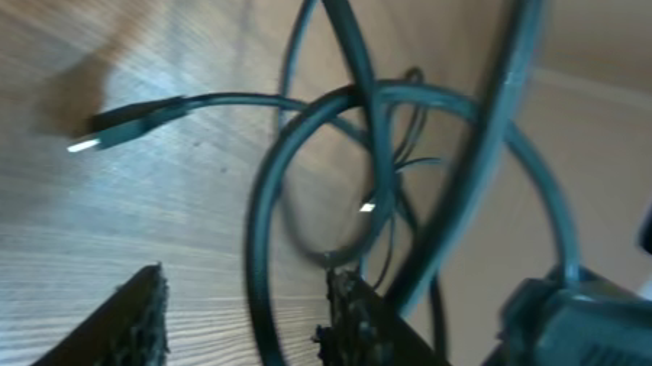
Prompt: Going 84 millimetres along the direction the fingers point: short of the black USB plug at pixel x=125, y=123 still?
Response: yes

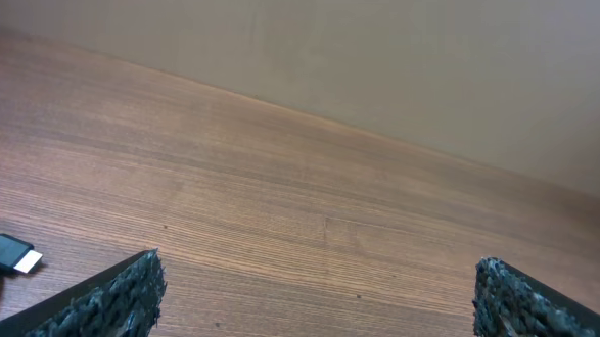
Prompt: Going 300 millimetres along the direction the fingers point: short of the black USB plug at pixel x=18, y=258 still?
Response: no

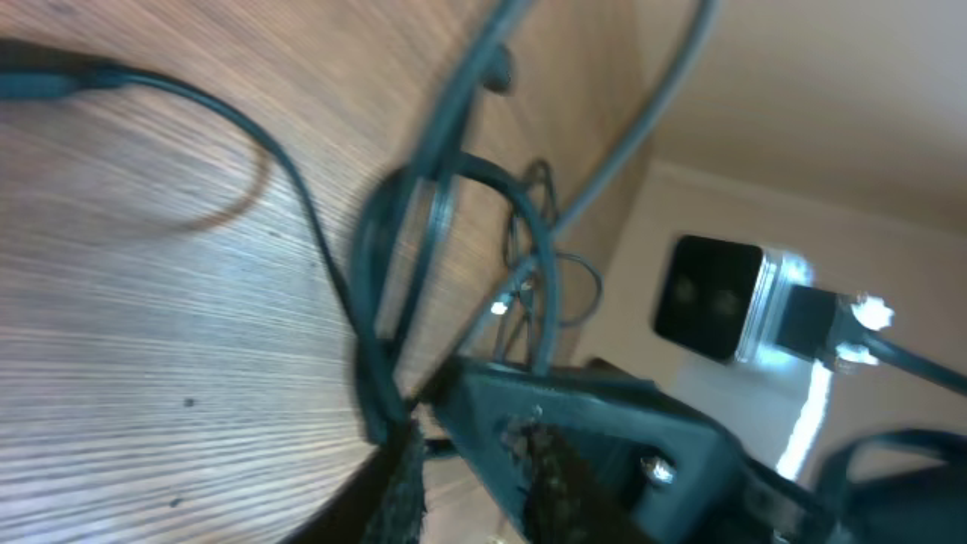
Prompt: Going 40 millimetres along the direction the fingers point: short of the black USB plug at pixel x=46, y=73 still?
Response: yes

